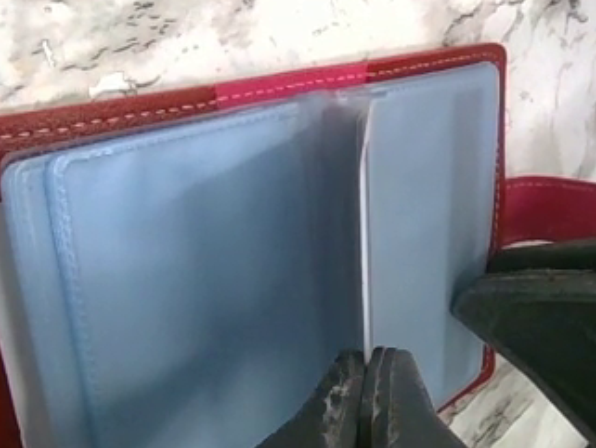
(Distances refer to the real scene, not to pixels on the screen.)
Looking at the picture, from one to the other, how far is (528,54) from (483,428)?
0.12 meters

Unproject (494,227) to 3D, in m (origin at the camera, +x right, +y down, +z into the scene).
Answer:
(0.057, 0.001, 0.227)

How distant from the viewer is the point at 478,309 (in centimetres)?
21.1

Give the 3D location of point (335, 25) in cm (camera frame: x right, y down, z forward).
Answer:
(0.9, -4.3, 17.9)

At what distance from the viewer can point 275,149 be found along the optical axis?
0.547 feet

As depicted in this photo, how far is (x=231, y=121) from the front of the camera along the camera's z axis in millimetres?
157

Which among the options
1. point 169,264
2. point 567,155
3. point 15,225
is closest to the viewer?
point 15,225

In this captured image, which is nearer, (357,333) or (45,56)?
(45,56)

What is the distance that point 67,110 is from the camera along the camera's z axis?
139mm

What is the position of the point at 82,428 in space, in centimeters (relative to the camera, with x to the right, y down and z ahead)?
(-3.7, 3.6, 14.6)

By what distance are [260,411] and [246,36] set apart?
0.08 m

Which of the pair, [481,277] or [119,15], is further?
[481,277]

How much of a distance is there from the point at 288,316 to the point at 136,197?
0.158 feet

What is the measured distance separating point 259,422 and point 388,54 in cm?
9.1

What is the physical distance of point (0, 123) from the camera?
5.17 inches

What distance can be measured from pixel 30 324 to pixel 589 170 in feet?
0.69

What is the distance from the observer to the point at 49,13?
135 millimetres

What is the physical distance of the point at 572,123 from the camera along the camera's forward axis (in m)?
0.27

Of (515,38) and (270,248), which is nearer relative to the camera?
(270,248)

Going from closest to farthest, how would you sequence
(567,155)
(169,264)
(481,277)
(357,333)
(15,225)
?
(15,225)
(169,264)
(357,333)
(481,277)
(567,155)

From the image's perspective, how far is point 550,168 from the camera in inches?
10.30

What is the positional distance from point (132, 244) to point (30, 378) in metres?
0.03

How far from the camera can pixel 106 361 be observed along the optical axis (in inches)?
5.77
